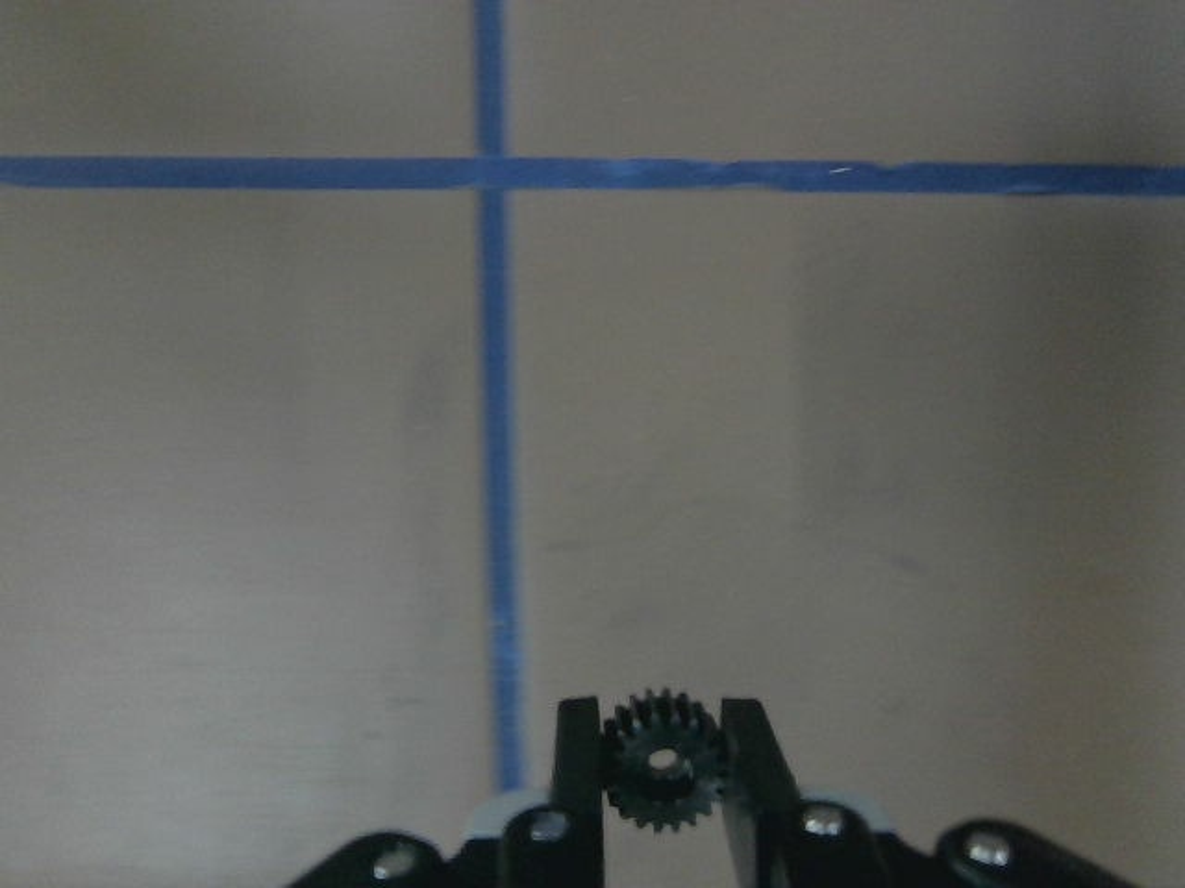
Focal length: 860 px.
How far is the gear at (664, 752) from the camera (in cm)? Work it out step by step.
Physical size ~ 2.2 cm
Edge pixels: (662, 690), (668, 823)
Apparent size = sqrt((668 - 662)**2 + (823 - 690)**2) = 133 px
Distance from the camera = focal length * physical size / apparent size = 860 * 2.2 / 133 = 14.2 cm
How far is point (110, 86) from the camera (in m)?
0.266
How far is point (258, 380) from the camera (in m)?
0.270
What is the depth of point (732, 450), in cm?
27.1
